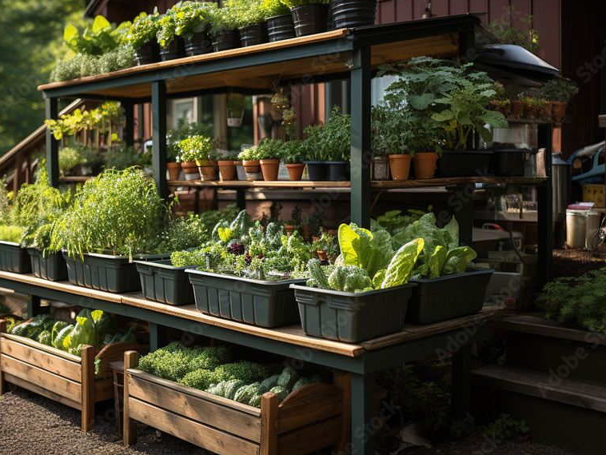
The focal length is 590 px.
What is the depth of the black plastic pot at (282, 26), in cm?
416.4
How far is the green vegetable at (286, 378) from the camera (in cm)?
381.2
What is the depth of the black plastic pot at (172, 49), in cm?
503.1
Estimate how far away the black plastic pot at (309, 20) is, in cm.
395.9
